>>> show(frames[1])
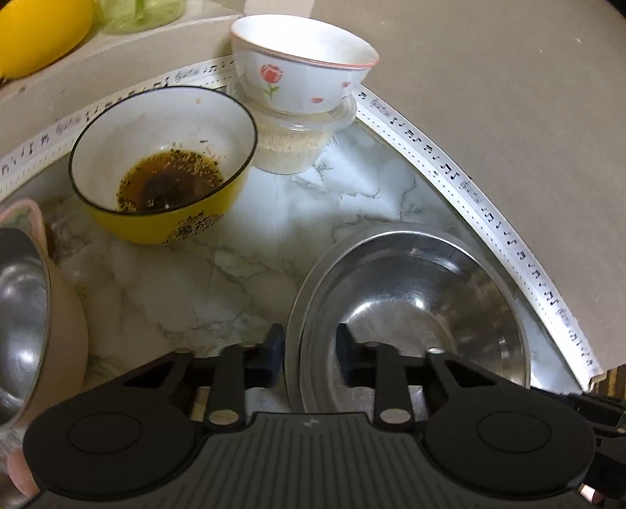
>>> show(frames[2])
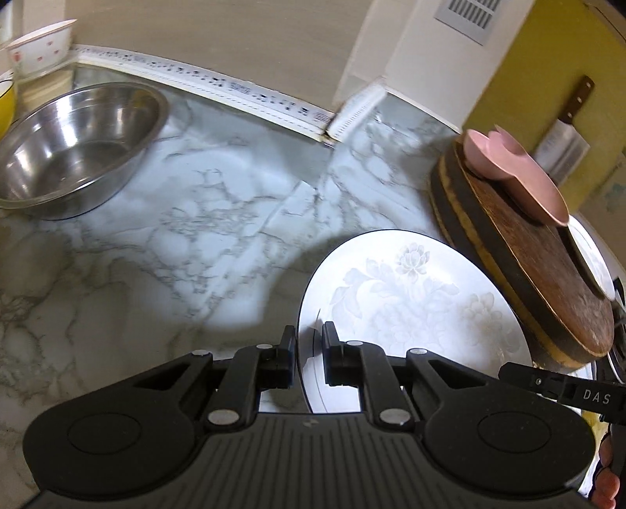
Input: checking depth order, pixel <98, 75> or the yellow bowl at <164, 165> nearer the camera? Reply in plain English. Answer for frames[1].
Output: In the depth comparison of pixel <98, 75> and the yellow bowl at <164, 165>, the closer one is pixel <98, 75>.
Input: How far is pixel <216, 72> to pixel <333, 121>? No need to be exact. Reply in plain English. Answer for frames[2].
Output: The actual distance between pixel <216, 72> and pixel <333, 121> is close to 0.13 m.
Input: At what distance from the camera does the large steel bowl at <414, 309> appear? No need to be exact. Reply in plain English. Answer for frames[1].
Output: In camera coordinates, the large steel bowl at <414, 309> has a depth of 0.21 m.
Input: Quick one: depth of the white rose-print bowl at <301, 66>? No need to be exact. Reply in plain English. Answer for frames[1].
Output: The range from the camera to the white rose-print bowl at <301, 66> is 0.15 m.
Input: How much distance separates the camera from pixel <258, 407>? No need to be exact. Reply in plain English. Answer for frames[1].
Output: Along the camera's viewing axis, pixel <258, 407> is 0.17 m out.
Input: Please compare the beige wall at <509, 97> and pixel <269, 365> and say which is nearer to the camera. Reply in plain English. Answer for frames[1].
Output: Comparing the beige wall at <509, 97> with pixel <269, 365>, the nearer to the camera is pixel <269, 365>.
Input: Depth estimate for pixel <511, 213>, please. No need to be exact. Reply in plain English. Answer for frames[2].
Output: Measured from the camera, pixel <511, 213> is 0.26 m away.
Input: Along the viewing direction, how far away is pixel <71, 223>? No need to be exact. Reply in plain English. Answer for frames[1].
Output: The distance between the lens and pixel <71, 223> is 0.19 m.
